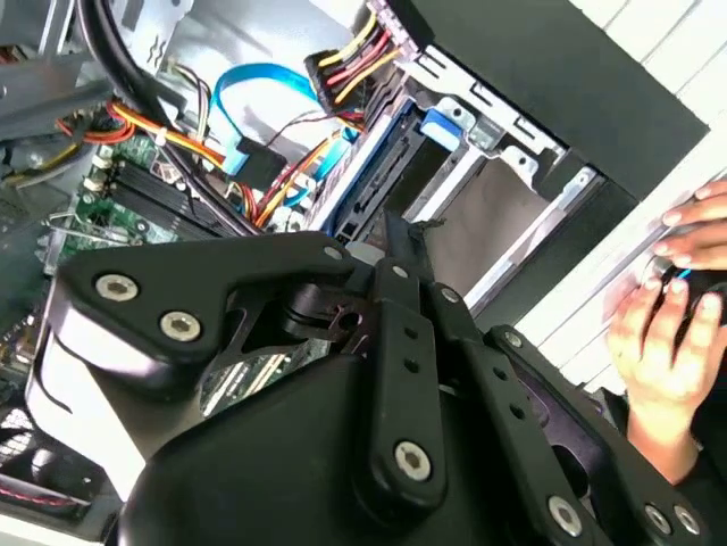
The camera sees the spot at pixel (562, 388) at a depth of 0.107 meters.
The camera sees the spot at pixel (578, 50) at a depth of 0.156 meters.
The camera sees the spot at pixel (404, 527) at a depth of 0.062 meters.
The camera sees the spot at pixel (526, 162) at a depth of 0.191 meters.
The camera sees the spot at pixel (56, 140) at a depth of 0.324 meters.
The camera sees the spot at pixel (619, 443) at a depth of 0.095 meters.
